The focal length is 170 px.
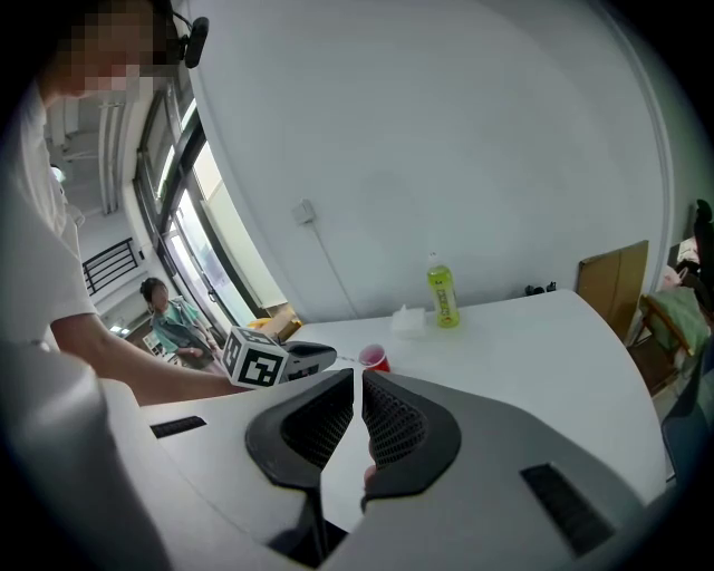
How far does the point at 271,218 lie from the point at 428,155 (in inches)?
27.10

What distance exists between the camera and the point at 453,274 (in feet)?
1.91

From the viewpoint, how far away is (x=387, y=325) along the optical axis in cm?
58.5

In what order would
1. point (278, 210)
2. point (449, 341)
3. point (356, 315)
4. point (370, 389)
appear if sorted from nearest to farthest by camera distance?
point (370, 389)
point (449, 341)
point (278, 210)
point (356, 315)

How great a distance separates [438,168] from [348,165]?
0.30 metres

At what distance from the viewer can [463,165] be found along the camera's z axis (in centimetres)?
40.9

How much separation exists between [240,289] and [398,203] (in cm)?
166.2

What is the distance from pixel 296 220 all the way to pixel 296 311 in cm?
50.8

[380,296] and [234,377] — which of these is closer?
[234,377]

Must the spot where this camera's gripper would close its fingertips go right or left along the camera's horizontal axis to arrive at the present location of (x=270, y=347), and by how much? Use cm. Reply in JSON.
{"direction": "left", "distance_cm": 11.3}

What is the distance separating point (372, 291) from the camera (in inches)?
28.78

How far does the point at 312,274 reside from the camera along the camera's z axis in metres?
0.79

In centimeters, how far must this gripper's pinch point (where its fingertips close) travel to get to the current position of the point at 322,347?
24.1

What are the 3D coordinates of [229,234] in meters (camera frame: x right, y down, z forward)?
(-1.159, -0.457, 1.274)

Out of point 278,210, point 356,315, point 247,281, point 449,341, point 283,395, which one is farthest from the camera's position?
point 247,281

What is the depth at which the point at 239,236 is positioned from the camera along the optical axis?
1235 mm

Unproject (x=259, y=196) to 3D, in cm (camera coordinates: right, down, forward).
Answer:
(-46.0, -41.4, 67.1)

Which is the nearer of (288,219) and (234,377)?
(234,377)

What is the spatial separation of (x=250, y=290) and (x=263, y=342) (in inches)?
63.04

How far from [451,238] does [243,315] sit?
7.020ft

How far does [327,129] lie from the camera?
1.535 feet

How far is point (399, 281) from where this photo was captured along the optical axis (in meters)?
0.67

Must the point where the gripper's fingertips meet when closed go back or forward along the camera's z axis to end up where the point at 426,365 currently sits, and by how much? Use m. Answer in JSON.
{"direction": "forward", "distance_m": 0.272}

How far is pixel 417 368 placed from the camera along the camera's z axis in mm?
381

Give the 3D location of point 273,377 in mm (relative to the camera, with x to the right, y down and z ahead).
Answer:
(-118, 129, 206)

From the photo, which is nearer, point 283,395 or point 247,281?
point 283,395

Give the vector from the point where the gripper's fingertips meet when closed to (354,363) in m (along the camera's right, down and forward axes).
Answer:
(-0.005, 0.186, 0.385)
